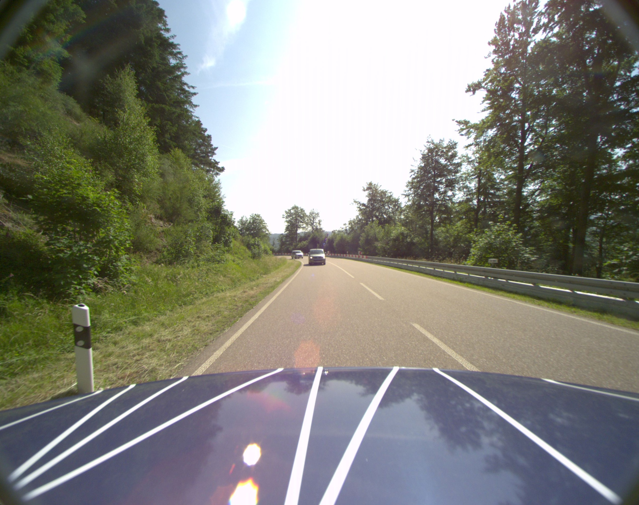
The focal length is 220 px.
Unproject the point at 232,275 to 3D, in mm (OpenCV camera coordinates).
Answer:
(-5040, 1179, 12813)

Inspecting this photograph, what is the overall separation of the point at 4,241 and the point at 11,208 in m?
2.51

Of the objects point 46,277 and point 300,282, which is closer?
point 46,277

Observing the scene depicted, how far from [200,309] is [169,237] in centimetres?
642

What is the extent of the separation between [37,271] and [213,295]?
14.2 ft

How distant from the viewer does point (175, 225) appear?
13.0 meters

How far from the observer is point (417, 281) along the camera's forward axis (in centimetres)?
1138

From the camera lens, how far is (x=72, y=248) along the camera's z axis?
5.56 metres

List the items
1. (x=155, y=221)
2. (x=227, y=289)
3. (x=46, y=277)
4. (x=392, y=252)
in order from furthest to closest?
(x=392, y=252) > (x=155, y=221) > (x=227, y=289) > (x=46, y=277)

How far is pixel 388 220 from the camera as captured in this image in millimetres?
50734

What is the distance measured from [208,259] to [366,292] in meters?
8.51

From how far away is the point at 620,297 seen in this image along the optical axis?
4734mm

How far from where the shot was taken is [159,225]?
11592 millimetres

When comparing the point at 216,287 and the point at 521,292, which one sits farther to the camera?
the point at 216,287

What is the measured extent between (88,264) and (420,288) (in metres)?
10.4

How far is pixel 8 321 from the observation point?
4080mm

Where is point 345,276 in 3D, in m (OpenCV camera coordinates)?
(1.59, 1.40, 14.41)

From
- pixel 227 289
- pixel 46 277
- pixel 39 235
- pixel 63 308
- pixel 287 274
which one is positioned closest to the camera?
pixel 63 308

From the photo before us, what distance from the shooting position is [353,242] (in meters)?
47.7

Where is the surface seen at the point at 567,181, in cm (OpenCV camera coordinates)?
(2609, -778, 2369)

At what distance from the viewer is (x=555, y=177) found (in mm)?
23645

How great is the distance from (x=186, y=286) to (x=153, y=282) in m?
1.29

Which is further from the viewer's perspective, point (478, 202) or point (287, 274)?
point (478, 202)
